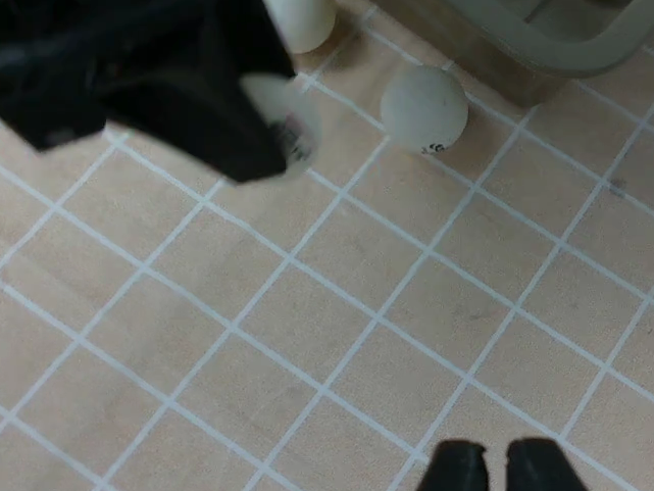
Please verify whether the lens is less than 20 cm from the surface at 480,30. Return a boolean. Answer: false
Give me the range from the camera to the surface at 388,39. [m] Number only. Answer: 0.460
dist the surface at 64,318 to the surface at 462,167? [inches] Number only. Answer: 7.3
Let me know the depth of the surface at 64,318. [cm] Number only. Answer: 40.9
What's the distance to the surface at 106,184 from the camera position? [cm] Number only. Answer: 43.2
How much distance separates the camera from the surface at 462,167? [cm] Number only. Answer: 43.3
